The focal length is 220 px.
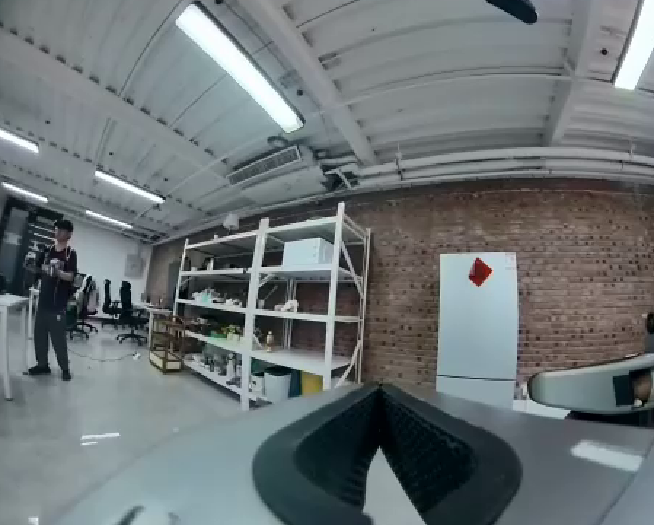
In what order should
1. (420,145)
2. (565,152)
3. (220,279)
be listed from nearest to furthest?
(565,152), (420,145), (220,279)

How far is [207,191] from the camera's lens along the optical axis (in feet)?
12.491

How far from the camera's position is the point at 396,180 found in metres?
2.167

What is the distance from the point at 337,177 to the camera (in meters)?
2.706

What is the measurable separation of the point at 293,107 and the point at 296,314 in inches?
65.50

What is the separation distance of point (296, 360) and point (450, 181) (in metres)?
2.419

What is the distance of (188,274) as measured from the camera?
3217mm

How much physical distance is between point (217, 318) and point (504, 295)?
3874 millimetres

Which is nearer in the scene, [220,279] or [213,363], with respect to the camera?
[213,363]

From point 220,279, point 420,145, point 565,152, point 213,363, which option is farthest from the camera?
point 220,279

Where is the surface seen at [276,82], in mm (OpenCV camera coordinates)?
(-512, -1575, 1680)

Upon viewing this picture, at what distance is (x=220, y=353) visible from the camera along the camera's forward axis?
9.782ft

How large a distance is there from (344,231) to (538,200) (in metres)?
2.013

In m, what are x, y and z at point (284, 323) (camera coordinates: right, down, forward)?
(-0.532, 0.734, 2.672)

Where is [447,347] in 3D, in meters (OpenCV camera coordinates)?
(0.774, 0.562, 1.221)

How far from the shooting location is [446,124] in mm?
1760

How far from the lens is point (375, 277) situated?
2.279 meters

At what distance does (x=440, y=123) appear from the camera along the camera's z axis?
177.1 cm

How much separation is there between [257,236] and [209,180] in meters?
1.820

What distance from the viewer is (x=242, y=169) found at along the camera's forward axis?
271.8 centimetres

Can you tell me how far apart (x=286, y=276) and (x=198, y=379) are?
6.218ft

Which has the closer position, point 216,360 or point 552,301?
point 552,301

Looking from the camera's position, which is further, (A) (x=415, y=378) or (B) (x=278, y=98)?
(A) (x=415, y=378)
